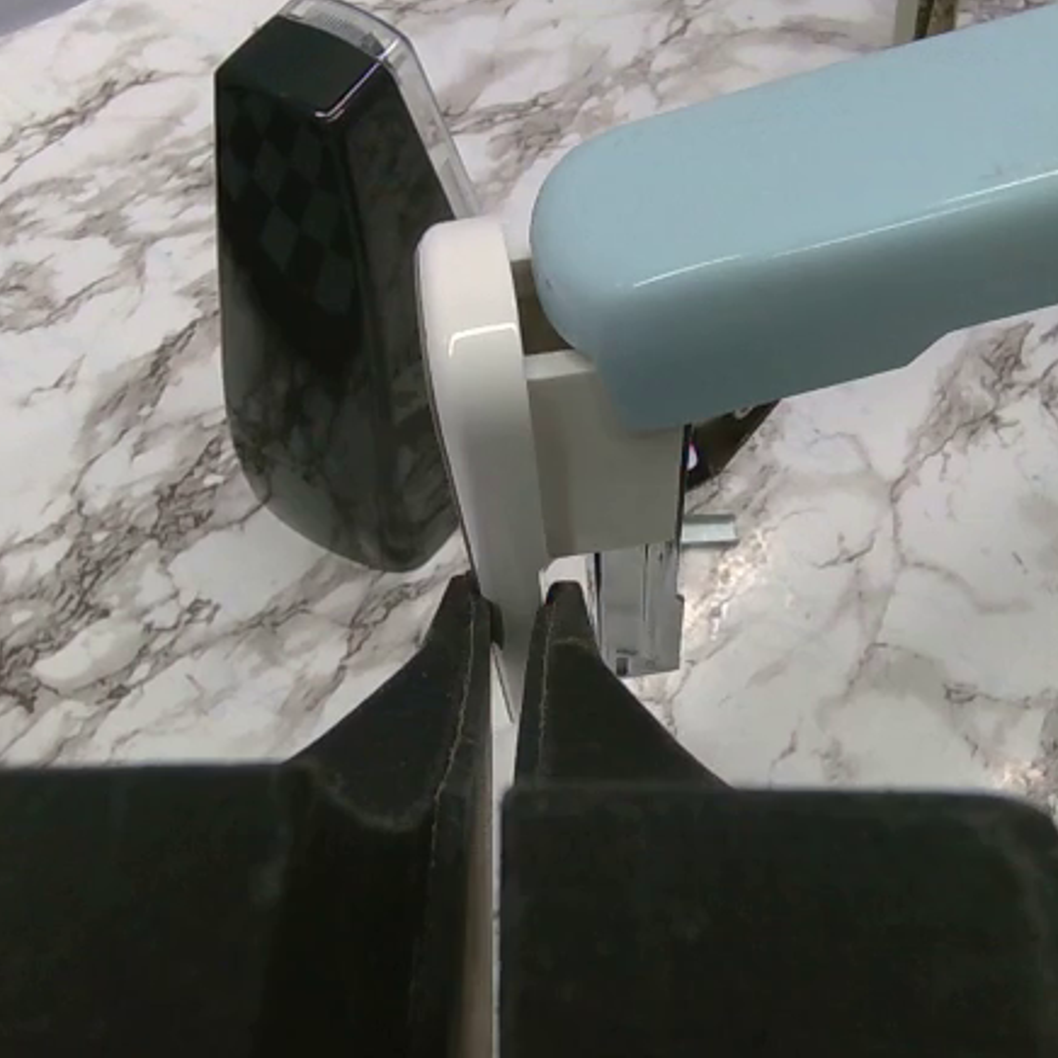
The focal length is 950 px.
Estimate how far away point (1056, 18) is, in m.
0.095
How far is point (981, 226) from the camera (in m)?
0.088
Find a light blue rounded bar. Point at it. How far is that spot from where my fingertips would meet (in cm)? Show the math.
Where the fingertips would meet: pixel (523, 607), depth ≈ 14.9 cm
Light blue rounded bar: pixel (765, 243), depth ≈ 8.9 cm
Forward = object depth - fingertip depth = 8.9 - 14.9 = -6.0 cm
Right of the fingertips ≈ 2.5 cm
Down from the fingertips ≈ -4.1 cm
Total distance = √(forward² + right² + down²) = √((-6.0)² + 2.5² + (-4.1)²) = 7.7 cm
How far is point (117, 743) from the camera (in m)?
0.346
